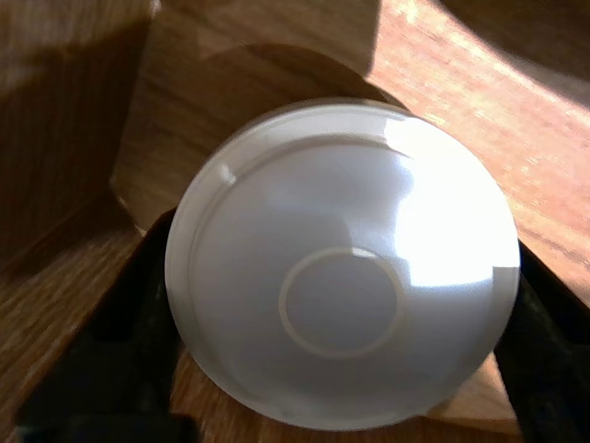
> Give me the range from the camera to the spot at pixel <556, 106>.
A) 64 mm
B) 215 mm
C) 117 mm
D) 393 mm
C
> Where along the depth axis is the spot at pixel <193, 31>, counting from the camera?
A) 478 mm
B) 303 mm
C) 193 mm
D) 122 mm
D
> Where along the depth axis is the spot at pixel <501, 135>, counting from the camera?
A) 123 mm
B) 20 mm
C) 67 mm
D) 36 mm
A
